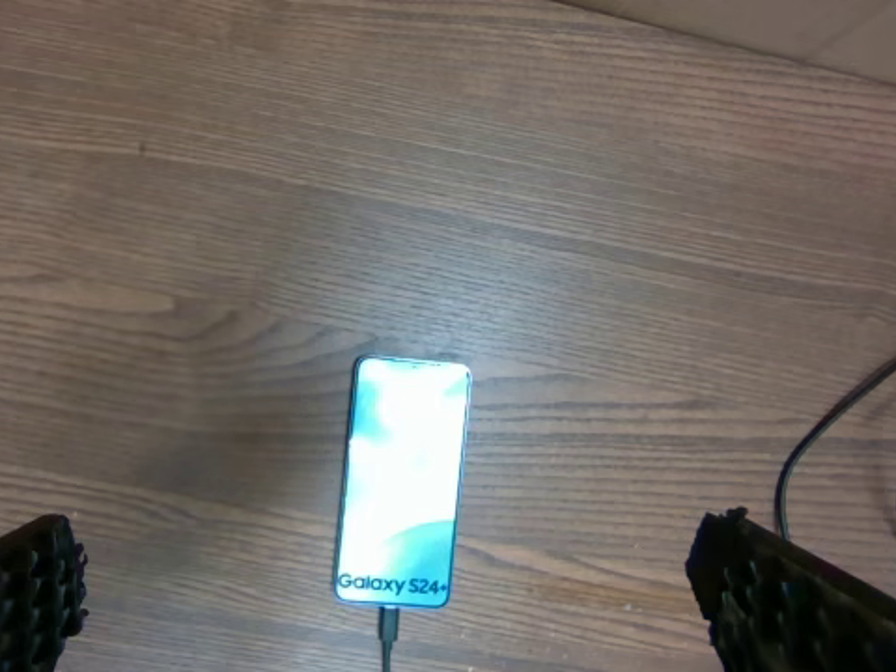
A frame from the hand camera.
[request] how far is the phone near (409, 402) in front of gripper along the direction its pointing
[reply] 10.4 inches.
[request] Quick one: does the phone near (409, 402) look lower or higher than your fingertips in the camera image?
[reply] Higher.
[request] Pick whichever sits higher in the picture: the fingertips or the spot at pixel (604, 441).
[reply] The spot at pixel (604, 441).
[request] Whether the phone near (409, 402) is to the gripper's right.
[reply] Yes.
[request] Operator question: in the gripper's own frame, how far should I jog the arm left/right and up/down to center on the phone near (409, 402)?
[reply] Right: 0.8 inches, down: 5.4 inches.
